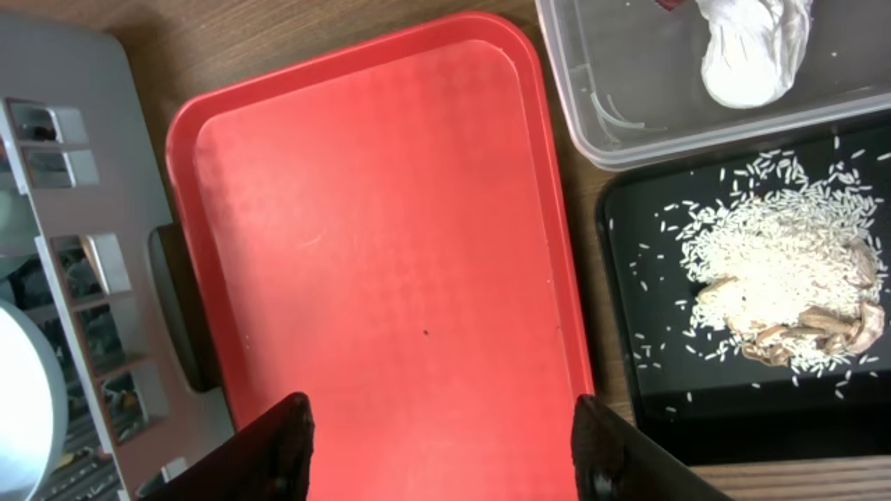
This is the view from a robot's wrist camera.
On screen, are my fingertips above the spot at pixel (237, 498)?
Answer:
Yes.
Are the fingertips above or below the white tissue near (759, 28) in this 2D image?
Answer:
Below.
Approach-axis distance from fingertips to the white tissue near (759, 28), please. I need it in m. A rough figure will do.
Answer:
0.18 meters.
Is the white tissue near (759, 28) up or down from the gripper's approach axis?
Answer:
Up.
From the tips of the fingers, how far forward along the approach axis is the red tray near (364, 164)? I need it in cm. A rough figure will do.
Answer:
26 centimeters.
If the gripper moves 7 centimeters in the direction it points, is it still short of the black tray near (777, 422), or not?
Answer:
Yes.
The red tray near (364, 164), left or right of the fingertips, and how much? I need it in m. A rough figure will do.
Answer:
Left by 0.06 meters.
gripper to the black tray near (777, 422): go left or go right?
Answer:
Right.
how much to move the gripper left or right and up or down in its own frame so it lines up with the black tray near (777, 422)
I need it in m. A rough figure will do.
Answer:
Right by 0.22 meters; down by 0.15 meters.
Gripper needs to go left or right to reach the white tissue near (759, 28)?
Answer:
Right.
